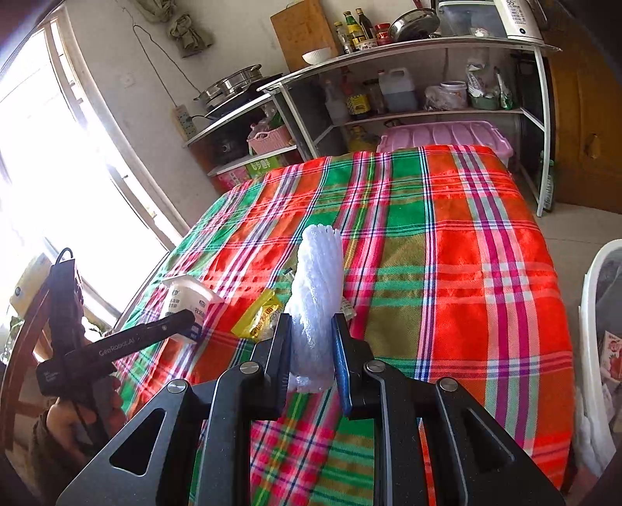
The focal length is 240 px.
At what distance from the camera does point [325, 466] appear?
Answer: Approx. 10.7 cm.
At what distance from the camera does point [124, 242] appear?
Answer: Approx. 106.6 cm.
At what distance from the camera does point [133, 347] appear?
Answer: Approx. 13.3 cm.
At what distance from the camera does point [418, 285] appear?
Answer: Approx. 17.8 cm.
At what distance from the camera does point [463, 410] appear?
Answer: Approx. 5.0 cm.
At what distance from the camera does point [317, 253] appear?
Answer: Approx. 14.7 cm.
